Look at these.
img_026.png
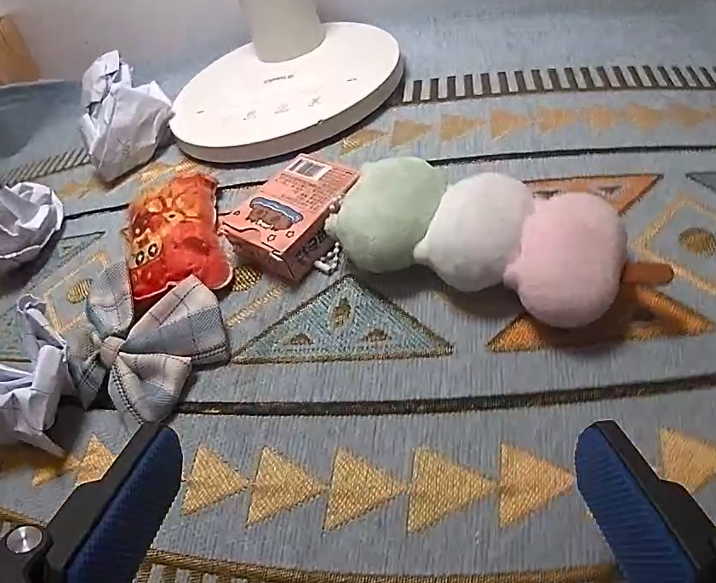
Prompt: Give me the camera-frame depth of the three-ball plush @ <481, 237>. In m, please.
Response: 0.179 m

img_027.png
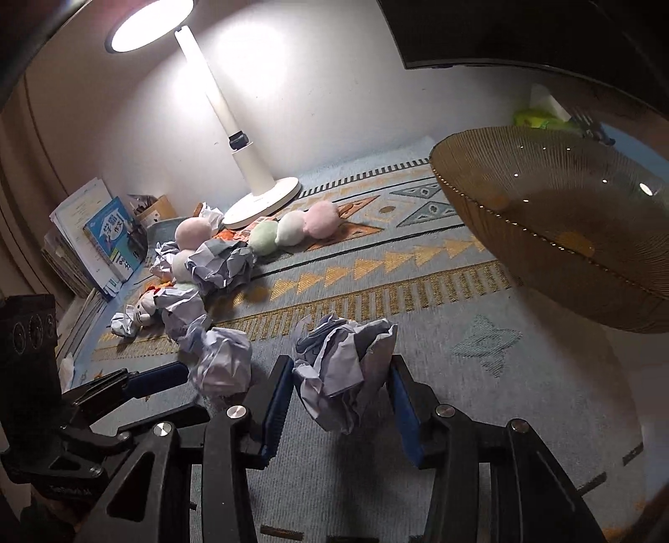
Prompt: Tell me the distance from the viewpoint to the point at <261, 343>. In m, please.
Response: 0.196 m

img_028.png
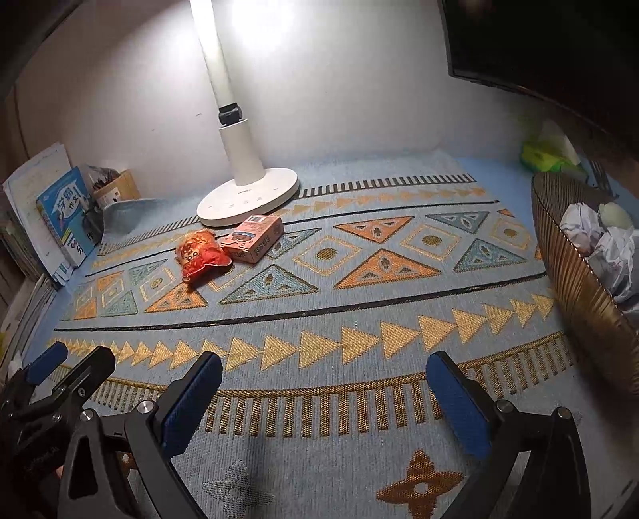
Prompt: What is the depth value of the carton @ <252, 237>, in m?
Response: 0.226 m

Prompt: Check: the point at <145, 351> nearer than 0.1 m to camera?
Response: no

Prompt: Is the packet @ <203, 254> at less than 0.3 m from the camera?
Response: yes

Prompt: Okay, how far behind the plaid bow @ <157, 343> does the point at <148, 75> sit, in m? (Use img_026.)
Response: 0.220 m

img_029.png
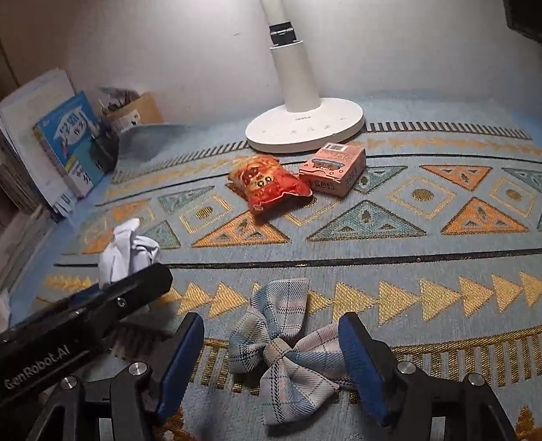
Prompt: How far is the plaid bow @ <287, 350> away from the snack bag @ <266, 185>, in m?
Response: 0.131 m

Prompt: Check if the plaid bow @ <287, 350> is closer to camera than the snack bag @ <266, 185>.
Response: yes

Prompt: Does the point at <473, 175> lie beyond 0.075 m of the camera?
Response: yes

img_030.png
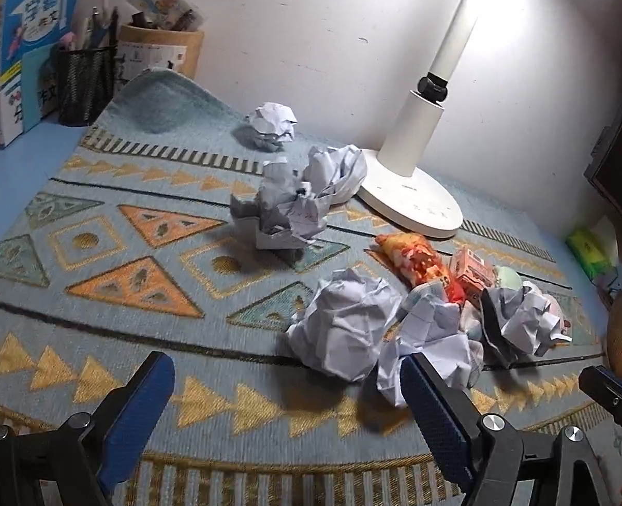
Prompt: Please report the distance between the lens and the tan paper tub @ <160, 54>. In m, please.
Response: 0.243 m

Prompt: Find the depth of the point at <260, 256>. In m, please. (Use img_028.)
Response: 0.230 m

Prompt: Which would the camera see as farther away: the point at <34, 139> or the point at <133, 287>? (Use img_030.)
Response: the point at <34, 139>

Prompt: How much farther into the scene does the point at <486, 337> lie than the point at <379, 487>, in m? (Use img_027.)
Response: 0.035 m

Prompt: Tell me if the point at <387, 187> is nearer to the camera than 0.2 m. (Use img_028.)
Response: no

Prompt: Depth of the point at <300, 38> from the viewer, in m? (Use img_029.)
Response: 0.318 m

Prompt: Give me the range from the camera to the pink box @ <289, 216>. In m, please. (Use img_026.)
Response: 0.218 m

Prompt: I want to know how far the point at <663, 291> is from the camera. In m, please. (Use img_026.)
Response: 0.175 m

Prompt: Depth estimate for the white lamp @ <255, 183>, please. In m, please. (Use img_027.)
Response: 0.434 m

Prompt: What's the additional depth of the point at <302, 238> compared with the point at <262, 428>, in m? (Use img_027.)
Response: 0.202 m

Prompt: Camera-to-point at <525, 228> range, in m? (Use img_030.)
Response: 0.479 m

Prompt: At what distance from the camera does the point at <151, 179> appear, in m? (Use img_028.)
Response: 0.388 m

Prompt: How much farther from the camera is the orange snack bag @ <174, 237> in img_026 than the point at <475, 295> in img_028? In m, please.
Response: 0.063 m

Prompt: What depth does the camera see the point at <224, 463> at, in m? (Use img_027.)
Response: 0.053 m

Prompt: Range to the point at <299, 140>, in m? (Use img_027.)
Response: 0.437 m

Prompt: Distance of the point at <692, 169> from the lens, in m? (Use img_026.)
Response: 0.210 m

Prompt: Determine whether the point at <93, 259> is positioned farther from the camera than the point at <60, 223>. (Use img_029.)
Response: no

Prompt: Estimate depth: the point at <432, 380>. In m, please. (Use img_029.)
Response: 0.061 m

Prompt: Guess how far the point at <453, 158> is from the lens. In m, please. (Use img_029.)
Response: 0.205 m

